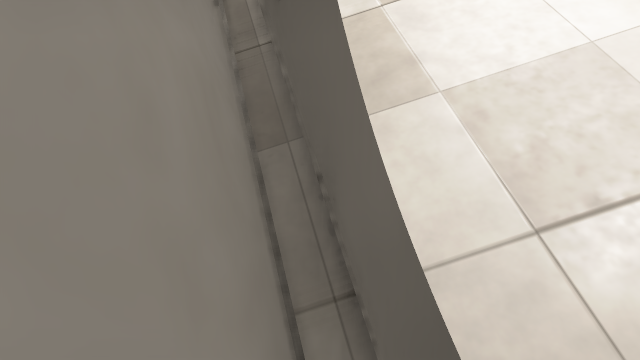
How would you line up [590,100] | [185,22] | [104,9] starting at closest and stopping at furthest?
[104,9] → [185,22] → [590,100]

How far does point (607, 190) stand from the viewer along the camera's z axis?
33.40 inches

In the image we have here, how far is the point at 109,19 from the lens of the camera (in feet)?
1.309

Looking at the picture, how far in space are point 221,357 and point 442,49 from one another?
1.143 meters

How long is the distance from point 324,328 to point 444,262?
0.317 m

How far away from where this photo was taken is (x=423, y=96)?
109.3 centimetres

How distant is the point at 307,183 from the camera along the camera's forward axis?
99.7cm

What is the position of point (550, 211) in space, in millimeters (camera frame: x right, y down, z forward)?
(555, 76, 845)

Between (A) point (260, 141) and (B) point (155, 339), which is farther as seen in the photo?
(A) point (260, 141)

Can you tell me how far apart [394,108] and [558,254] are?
1.894 ft

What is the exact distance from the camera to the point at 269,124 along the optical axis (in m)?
1.136

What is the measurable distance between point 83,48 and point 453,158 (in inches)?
34.17

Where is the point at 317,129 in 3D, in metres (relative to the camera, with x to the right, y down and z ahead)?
(-0.001, -0.012, 0.080)

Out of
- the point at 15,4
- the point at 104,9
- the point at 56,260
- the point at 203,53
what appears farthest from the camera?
the point at 203,53

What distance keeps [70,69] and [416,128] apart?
35.12 inches

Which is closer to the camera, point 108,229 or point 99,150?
point 108,229

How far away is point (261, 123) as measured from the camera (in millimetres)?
1144

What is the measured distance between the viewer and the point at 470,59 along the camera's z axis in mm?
1141

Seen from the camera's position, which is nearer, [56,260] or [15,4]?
[56,260]

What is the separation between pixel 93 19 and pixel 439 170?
2.698 ft

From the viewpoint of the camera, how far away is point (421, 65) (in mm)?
1162

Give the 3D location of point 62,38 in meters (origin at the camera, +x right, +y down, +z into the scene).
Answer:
(-0.218, -0.120, 0.296)

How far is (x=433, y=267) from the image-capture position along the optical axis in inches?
32.33
